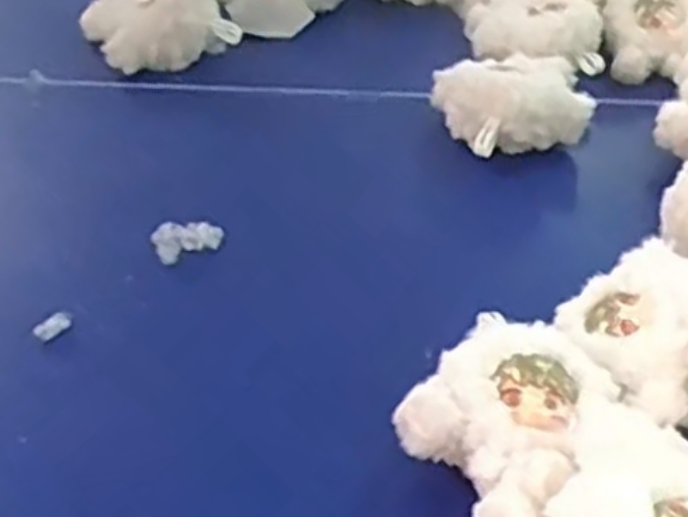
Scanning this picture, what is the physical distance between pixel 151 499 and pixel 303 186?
1.144ft

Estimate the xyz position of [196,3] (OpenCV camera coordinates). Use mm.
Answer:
(-131, -226, 878)

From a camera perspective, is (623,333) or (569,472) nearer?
(569,472)

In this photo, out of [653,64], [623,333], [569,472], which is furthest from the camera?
[653,64]

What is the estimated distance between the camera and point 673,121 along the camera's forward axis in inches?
29.98

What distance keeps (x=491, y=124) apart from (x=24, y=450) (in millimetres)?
413

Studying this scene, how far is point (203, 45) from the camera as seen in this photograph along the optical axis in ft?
2.935

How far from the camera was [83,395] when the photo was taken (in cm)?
59.2

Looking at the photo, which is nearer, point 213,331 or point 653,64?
point 213,331

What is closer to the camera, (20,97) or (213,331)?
(213,331)

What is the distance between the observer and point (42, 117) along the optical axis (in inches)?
32.17

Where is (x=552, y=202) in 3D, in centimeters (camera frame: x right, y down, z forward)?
(16.1, -4.4, 76.0)

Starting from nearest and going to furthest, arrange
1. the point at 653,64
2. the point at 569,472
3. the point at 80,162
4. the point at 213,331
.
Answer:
the point at 569,472 → the point at 213,331 → the point at 80,162 → the point at 653,64

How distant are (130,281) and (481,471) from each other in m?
0.286

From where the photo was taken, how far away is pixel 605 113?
2.840 feet

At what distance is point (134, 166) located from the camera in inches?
30.39

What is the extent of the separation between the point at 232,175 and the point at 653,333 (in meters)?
0.386

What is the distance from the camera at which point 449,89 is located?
0.801m

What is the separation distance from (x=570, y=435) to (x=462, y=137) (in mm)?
354

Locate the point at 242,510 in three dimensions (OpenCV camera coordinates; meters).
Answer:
(-0.056, 0.139, 0.540)

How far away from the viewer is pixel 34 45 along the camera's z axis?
103.3cm

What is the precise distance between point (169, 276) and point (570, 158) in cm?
34.0

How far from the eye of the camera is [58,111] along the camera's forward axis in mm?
828
